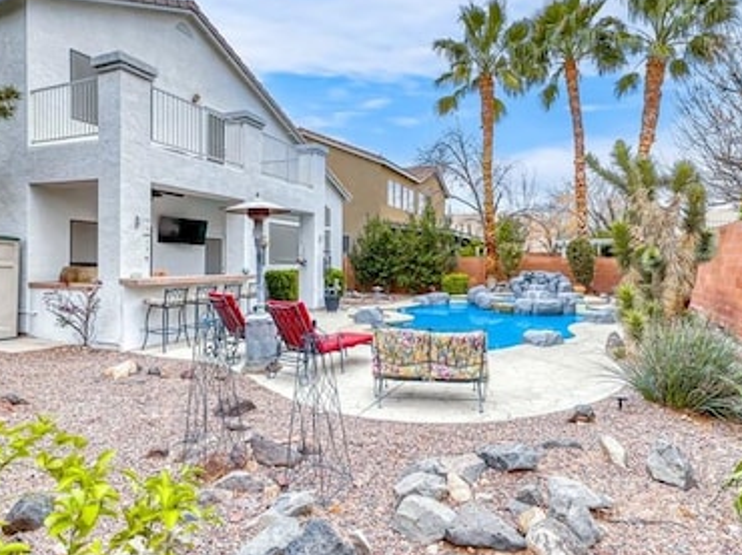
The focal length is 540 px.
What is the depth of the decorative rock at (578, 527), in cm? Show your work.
Edges: (561, 507), (598, 543)
True size ≈ 29.6 cm
Size in pixels = √((598 − 561)² + (543 − 507)²) = 52 px
Distance = focal length × true size / size in pixels = 540 × 29.6 / 52 = 307.4 cm
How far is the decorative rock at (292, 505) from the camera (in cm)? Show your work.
Edges: (270, 506), (316, 505)
True size ≈ 28.4 cm
Size in pixels = √((316 − 270)² + (506 − 505)²) = 46 px
Distance = focal length × true size / size in pixels = 540 × 28.4 / 46 = 333.4 cm
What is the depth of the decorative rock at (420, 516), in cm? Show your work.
Edges: (397, 504), (451, 526)
True size ≈ 34.7 cm
Size in pixels = √((451 − 397)² + (526 − 504)²) = 58 px
Distance = focal length × true size / size in pixels = 540 × 34.7 / 58 = 323.1 cm
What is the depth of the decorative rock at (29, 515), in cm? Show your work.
Edges: (42, 492), (14, 534)
True size ≈ 30.1 cm
Size in pixels = √((42 − 14)² + (534 − 492)²) = 50 px
Distance = focal length × true size / size in pixels = 540 × 30.1 / 50 = 325.1 cm
